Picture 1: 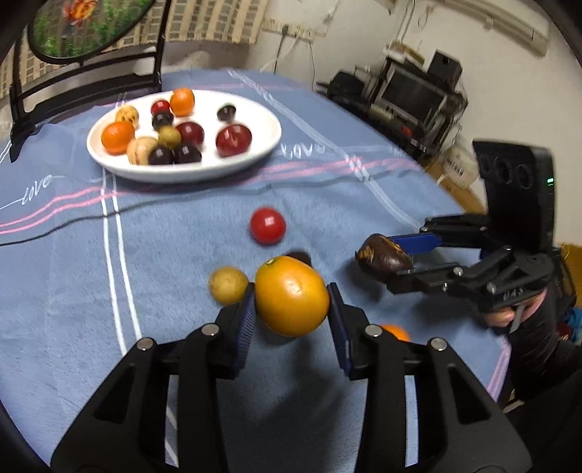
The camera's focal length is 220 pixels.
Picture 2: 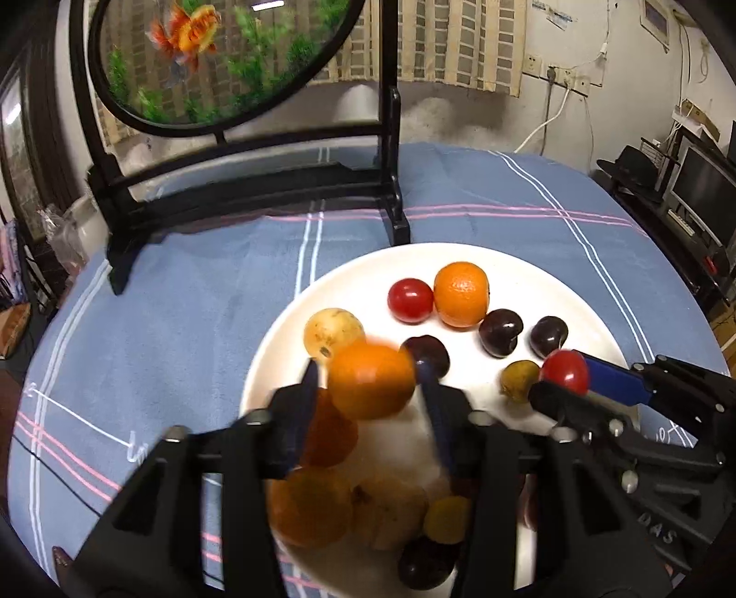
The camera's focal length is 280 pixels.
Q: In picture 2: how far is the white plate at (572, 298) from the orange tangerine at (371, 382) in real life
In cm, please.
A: about 18.3 centimetres
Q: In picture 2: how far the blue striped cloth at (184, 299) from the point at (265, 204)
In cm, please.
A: about 13.4 centimetres
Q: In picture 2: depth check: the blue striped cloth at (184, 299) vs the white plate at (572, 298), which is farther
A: the blue striped cloth
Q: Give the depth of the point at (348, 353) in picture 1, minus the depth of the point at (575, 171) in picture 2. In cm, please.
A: -33.2 centimetres
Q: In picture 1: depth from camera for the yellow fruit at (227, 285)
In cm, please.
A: about 12.7 centimetres
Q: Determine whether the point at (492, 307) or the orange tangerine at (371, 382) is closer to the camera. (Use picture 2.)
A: the orange tangerine at (371, 382)
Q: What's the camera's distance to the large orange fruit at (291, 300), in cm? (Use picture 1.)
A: about 9.7 centimetres
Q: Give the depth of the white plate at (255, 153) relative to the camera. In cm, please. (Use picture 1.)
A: about 20.5 centimetres
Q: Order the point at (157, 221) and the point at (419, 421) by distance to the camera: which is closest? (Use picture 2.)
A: the point at (419, 421)
